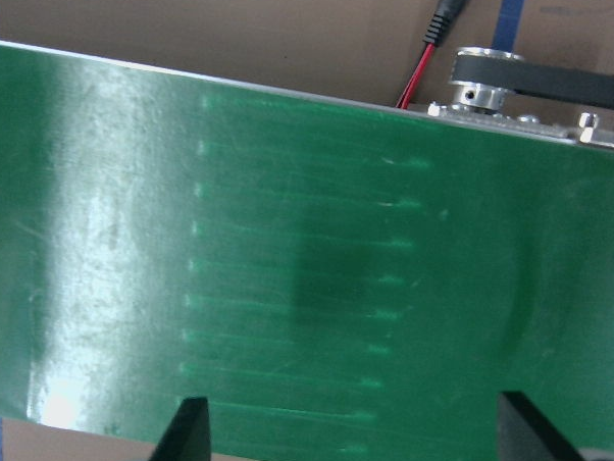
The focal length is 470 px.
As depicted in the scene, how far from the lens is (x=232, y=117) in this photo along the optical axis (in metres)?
0.16

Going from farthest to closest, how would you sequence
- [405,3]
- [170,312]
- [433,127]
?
1. [405,3]
2. [170,312]
3. [433,127]

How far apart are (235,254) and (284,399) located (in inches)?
2.51

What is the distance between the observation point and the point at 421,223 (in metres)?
0.17

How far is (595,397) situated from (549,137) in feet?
0.35

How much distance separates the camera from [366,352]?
0.18 metres

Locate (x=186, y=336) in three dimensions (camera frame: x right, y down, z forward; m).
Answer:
(-0.047, 0.042, 0.187)

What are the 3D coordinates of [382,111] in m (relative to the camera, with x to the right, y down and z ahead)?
(0.026, -0.041, 0.161)

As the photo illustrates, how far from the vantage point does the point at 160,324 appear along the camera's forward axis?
0.19 meters

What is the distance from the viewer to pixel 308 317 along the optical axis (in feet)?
0.60

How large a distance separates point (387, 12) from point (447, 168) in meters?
0.09

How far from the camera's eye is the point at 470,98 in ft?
0.60

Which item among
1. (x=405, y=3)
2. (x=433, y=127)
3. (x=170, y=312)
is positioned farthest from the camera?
(x=405, y=3)

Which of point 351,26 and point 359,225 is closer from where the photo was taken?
point 359,225

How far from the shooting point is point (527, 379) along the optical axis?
18.5cm

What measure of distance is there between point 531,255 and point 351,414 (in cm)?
9.5

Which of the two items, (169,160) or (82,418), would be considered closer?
(169,160)

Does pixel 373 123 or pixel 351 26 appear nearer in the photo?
pixel 373 123

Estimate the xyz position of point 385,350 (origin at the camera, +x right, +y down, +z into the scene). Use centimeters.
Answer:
(3.1, 4.7, 18.5)

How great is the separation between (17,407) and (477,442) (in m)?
0.19

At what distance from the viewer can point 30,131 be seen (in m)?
0.17

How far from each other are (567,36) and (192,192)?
0.18 meters

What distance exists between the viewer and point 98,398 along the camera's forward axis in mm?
195
